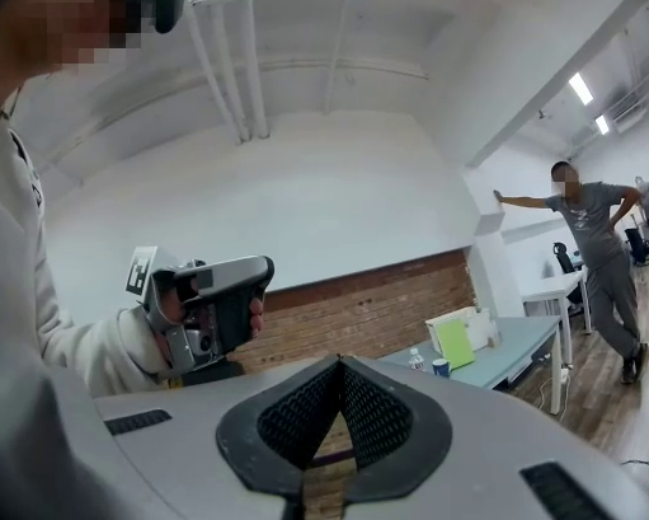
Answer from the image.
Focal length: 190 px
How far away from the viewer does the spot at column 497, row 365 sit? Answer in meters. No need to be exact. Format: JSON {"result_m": 0.63}
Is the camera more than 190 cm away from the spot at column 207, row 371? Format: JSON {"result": false}
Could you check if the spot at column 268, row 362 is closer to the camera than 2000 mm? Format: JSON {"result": true}
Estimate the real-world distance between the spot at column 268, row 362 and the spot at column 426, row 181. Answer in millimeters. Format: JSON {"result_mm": 2035}
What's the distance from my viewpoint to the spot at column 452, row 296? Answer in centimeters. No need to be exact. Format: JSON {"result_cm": 149}
